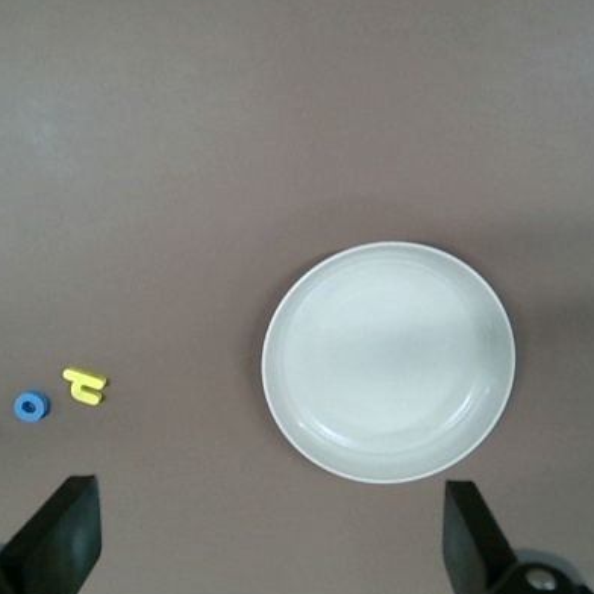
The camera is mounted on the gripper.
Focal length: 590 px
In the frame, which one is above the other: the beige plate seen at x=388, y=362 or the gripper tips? In the frame, the beige plate seen at x=388, y=362 is above the gripper tips.
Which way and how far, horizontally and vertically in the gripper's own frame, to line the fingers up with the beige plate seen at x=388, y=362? Go 0.073 m right and 0.044 m down.
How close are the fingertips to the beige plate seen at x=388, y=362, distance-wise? 0.320 m away.
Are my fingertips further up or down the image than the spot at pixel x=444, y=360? The fingertips are further down in the image.
